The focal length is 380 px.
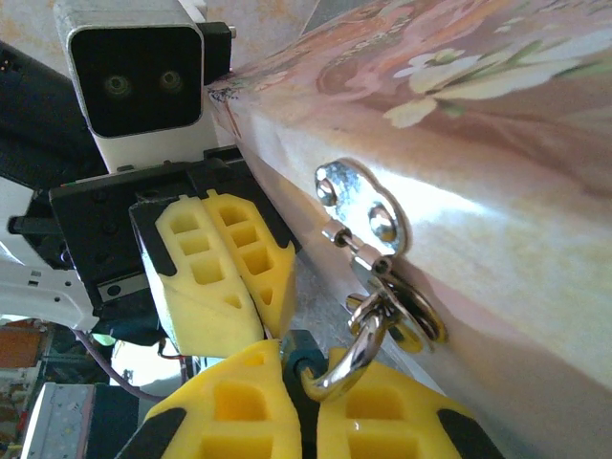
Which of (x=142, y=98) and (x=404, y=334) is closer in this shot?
(x=404, y=334)

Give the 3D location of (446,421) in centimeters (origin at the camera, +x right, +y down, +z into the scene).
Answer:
(2.3, 3.3, 6.2)

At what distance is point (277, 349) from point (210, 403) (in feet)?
0.078

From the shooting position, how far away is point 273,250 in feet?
0.450

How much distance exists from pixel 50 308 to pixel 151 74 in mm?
357

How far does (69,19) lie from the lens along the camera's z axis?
11.0cm

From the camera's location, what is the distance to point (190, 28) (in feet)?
0.403

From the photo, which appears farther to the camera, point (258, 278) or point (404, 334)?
point (258, 278)

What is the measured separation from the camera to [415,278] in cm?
6.6

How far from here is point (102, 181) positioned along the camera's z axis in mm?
148

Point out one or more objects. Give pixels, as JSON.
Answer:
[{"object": "hasp", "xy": [368, 205]}, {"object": "tin", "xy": [459, 115]}]

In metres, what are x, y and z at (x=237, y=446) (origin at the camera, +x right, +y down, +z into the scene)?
(-0.011, 0.033, 0.057)

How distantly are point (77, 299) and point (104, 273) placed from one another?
282 millimetres

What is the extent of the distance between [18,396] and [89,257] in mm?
3598

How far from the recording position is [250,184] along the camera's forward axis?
0.157 meters

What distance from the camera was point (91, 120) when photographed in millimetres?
131

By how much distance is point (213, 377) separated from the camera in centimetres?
7.2
